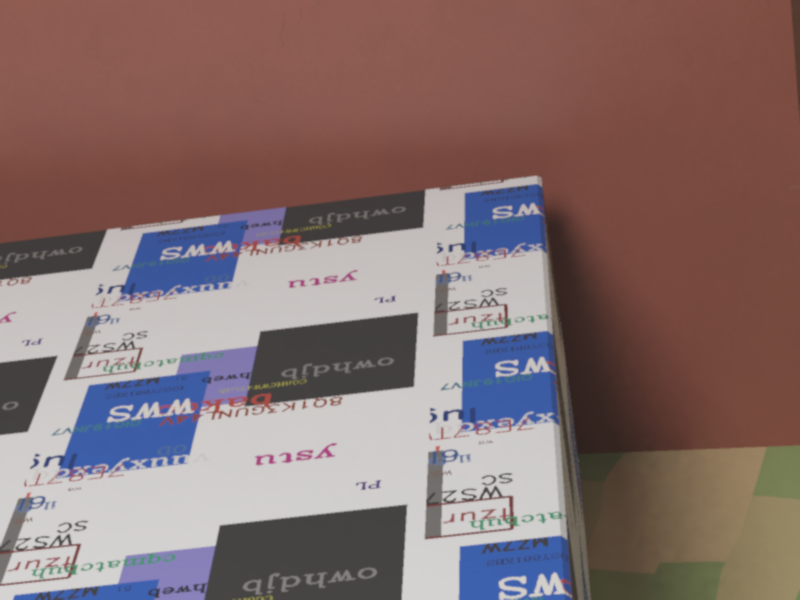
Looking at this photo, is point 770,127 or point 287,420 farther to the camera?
point 770,127

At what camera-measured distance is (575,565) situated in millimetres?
306

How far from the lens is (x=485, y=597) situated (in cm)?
27.0

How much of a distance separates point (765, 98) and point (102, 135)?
0.129 m

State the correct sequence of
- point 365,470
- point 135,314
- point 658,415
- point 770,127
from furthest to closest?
point 658,415, point 770,127, point 135,314, point 365,470

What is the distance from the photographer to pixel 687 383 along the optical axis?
0.420 m

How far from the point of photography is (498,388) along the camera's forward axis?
0.321m

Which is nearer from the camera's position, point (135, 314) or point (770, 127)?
point (135, 314)

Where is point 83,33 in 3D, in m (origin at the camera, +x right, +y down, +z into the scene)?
(-0.061, -0.052, 0.409)

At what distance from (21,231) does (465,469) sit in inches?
6.37

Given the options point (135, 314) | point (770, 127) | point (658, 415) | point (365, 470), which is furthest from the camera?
point (658, 415)

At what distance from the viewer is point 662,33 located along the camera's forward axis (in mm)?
389

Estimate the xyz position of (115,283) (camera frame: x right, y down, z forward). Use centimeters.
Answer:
(-5.1, -0.3, 37.8)

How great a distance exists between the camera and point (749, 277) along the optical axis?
407 mm

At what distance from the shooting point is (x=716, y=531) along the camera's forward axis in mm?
398

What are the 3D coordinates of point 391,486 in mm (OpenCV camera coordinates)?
(-1, 26, 299)

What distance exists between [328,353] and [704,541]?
0.313ft

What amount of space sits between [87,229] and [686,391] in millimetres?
125

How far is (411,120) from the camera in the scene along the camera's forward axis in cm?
40.5

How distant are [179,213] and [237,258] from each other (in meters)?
0.046

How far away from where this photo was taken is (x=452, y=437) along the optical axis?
309mm

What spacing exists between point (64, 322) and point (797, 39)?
15.0cm
